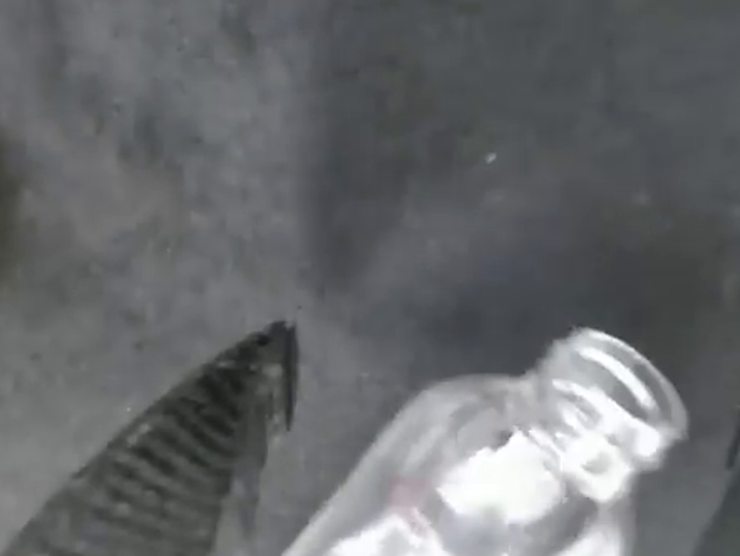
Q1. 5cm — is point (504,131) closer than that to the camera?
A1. no

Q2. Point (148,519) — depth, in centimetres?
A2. Its depth is about 9.0cm.

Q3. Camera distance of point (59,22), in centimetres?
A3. 10.1cm from the camera.

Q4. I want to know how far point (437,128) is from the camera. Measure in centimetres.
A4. About 10.6cm from the camera.

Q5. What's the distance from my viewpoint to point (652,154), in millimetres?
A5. I'd say 106mm.

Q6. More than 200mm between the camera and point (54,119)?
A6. no

